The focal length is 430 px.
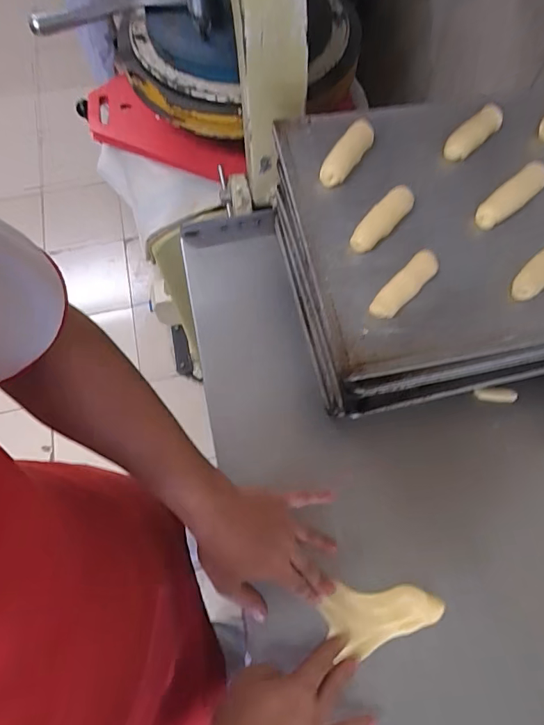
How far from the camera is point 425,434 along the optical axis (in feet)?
2.383

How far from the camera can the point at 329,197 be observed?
0.487 m

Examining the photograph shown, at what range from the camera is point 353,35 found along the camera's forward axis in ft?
2.278

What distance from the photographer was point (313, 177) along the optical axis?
19.43 inches

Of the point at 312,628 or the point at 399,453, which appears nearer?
the point at 312,628

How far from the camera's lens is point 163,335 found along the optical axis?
1695mm

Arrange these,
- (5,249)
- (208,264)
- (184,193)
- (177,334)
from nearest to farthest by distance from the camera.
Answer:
(5,249) < (208,264) < (184,193) < (177,334)

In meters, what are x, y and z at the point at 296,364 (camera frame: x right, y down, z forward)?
(0.045, 0.004, 0.796)

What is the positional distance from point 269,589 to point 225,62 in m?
0.757

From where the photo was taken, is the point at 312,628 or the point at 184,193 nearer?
the point at 312,628

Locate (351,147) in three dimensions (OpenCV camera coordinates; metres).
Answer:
(0.092, -0.247, 0.497)

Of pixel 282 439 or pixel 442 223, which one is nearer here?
pixel 442 223

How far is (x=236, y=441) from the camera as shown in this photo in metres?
0.866

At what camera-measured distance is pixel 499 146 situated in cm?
52.2

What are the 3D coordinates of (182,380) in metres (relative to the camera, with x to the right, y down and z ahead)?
(-0.302, 0.062, 1.461)

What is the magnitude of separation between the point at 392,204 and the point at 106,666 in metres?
0.481

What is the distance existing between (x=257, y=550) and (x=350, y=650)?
16.9 cm

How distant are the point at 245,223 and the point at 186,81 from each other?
0.772ft

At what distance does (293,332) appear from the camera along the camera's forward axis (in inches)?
29.77

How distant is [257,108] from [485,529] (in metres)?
0.678

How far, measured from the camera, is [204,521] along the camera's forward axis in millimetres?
404

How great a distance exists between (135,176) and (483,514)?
861 mm

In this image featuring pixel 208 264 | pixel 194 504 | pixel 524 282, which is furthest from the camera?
pixel 208 264
